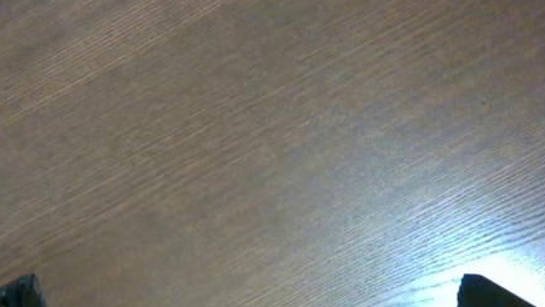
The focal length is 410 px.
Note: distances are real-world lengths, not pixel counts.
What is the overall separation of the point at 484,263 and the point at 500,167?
75 mm

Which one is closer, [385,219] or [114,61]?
[114,61]

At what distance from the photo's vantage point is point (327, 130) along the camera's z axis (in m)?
0.308

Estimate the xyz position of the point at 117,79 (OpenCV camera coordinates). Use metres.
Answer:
(-0.115, -0.055, 0.290)

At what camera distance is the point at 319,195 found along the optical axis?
0.310 m

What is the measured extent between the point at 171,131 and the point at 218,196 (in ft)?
0.197

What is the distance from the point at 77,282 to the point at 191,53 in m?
0.193

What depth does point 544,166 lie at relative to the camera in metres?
0.327

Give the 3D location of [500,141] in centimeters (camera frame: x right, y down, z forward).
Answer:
(17.4, -0.9, 32.2)

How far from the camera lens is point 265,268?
30.9 cm

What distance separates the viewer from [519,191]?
32.6 centimetres

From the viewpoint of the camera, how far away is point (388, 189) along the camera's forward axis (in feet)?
1.034

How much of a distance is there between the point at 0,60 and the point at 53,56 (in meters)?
0.039

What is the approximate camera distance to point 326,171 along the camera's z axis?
31.0 centimetres

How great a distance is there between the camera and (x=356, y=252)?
12.42 inches

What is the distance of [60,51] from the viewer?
28.5cm

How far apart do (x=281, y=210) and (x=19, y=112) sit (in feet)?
0.682

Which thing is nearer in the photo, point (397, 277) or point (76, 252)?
point (76, 252)

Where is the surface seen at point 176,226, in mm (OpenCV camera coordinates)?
(-73, 55, 300)

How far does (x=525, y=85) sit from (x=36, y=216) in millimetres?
384
